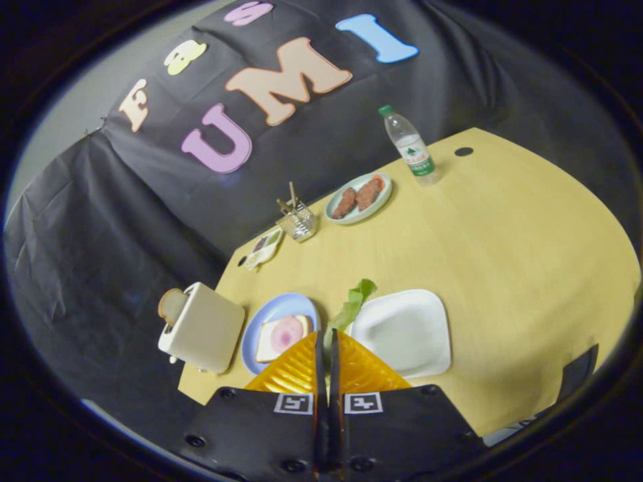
> Give an estimate of the distance between the white square tray at pixel <406, 331> and the yellow desk at pixel <499, 255>.
A) 19cm
B) 28cm
A
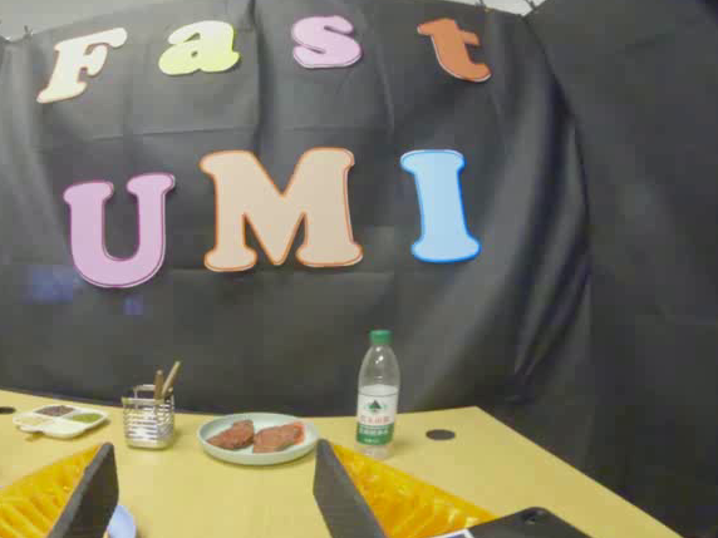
> Give an estimate of the distance between the small sauce dish at pixel <60, 420> and the point at <460, 281>.
A) 192cm
B) 97cm
B
